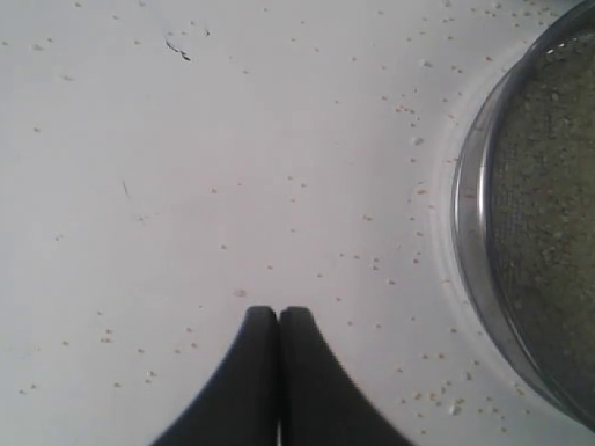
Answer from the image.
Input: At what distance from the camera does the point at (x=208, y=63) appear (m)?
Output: It's 0.269 meters away.
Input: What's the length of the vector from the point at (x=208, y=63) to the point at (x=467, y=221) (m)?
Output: Straight line: 0.145 meters.
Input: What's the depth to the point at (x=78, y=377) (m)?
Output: 0.247 meters or so.
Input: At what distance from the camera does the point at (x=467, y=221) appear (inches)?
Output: It's roughly 11.0 inches from the lens.
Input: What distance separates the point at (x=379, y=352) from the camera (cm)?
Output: The point at (x=379, y=352) sits about 26.6 centimeters away.
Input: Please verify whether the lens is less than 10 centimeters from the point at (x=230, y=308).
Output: no
